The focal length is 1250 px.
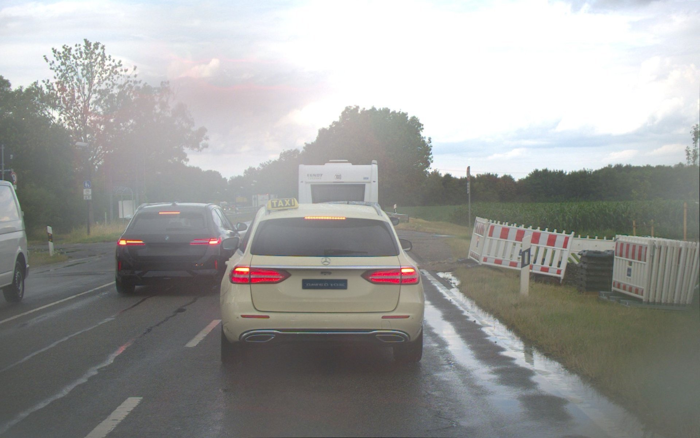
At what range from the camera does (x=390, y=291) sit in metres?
10.5

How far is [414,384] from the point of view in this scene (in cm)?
1036

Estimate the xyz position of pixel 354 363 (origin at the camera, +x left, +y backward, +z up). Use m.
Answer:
(-0.06, -11.07, -1.31)

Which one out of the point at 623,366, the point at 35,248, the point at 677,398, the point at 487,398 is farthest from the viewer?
the point at 35,248

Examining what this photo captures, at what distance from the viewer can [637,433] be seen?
831 cm

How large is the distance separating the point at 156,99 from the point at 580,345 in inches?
2659

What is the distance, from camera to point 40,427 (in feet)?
27.5

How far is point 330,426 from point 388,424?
0.41 meters

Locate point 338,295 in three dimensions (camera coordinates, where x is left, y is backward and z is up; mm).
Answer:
(73, -10409, -666)

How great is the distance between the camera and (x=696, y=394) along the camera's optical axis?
8803 millimetres

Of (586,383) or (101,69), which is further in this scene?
(101,69)

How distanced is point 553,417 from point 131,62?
72.8 meters

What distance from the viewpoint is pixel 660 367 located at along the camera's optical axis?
33.2ft

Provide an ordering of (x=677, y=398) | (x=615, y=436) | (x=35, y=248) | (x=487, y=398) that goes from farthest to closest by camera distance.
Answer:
(x=35, y=248) > (x=487, y=398) > (x=677, y=398) > (x=615, y=436)

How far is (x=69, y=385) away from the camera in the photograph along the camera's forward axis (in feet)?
33.3

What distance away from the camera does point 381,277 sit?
1044 cm

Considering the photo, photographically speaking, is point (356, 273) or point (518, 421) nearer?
point (518, 421)

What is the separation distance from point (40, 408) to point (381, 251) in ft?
10.0

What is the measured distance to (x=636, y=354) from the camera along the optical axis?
11220mm

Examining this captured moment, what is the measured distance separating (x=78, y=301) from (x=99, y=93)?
60145 millimetres

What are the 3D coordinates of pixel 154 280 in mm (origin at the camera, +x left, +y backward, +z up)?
(2974, -19223, -1000)

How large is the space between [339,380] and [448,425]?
199cm
